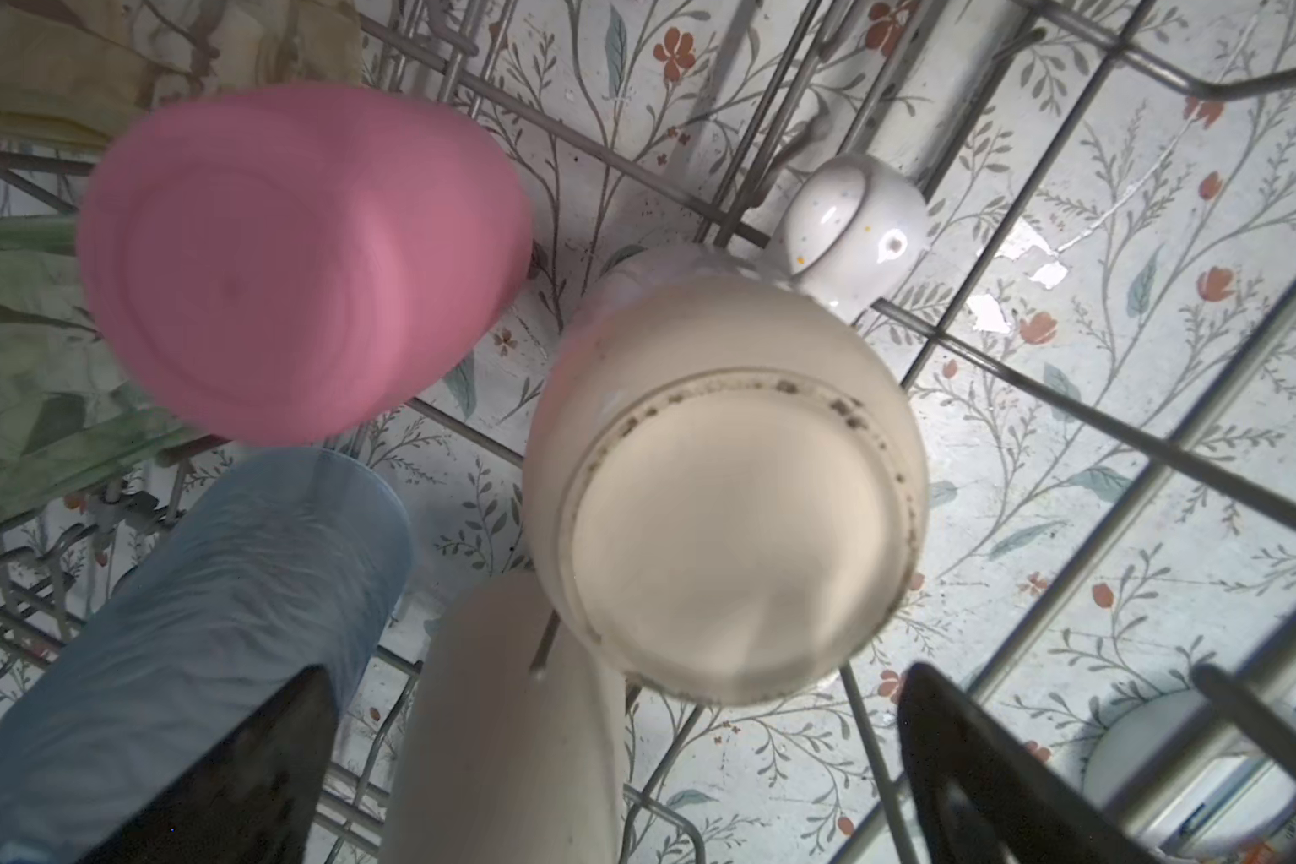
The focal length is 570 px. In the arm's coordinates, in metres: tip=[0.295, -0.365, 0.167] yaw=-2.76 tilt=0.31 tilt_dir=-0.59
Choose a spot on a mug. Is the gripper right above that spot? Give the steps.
Mug: pixel (505, 792)
Going straight down, the gripper lands at: (626, 632)
Gap right in the image: about -0.035 m
Gap up in the image: about -0.059 m
Image right, in the arm's axes = (cos(yaw), sin(yaw)) = (cos(-2.76), sin(-2.76)) = (-0.928, -0.372)
Image up, in the arm's axes = (-sin(yaw), cos(yaw)) = (0.372, -0.928)
Move = gap right * image right + gap up * image up = -0.035 * (-0.928, -0.372) + (-0.059) * (0.372, -0.928) = (0.011, 0.068) m
Goal = tip + move = (0.295, -0.365) + (0.011, 0.068) = (0.306, -0.297) m
Length of the move = sqrt(0.011^2 + 0.068^2) = 0.069 m
Lined up (within 0.02 m)? 0.069 >= 0.02, so no
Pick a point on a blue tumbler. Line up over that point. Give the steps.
Blue tumbler: pixel (268, 589)
Going straight down, the gripper lands at: (626, 632)
Gap right in the image: about -0.109 m
Gap up in the image: about -0.021 m, ignoring height (the point only appears above the landing spot because of the viewpoint)
Image right, in the arm's axes = (cos(yaw), sin(yaw)) = (cos(-2.76), sin(-2.76)) = (-0.928, -0.372)
Image up, in the arm's axes = (-sin(yaw), cos(yaw)) = (0.372, -0.928)
Move = gap right * image right + gap up * image up = -0.109 * (-0.928, -0.372) + (-0.021) * (0.372, -0.928) = (0.093, 0.060) m
Goal = tip + move = (0.295, -0.365) + (0.093, 0.060) = (0.388, -0.305) m
Length of the move = sqrt(0.093^2 + 0.060^2) = 0.111 m
Lined up before moving (within 0.02 m)? 0.111 >= 0.02, so no
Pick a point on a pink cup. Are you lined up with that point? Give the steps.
Pink cup: pixel (302, 247)
Going straight down, the gripper lands at: (626, 632)
Gap right in the image: about -0.055 m
Gap up in the image: about 0.069 m
Image right, in the arm's axes = (cos(yaw), sin(yaw)) = (cos(-2.76), sin(-2.76)) = (-0.928, -0.372)
Image up, in the arm's axes = (-sin(yaw), cos(yaw)) = (0.372, -0.928)
Move = gap right * image right + gap up * image up = -0.055 * (-0.928, -0.372) + 0.069 * (0.372, -0.928) = (0.077, -0.044) m
Goal = tip + move = (0.295, -0.365) + (0.077, -0.044) = (0.372, -0.409) m
Length of the move = sqrt(0.077^2 + (-0.044)^2) = 0.089 m
Lined up (within 0.02 m)? 0.089 >= 0.02, so no
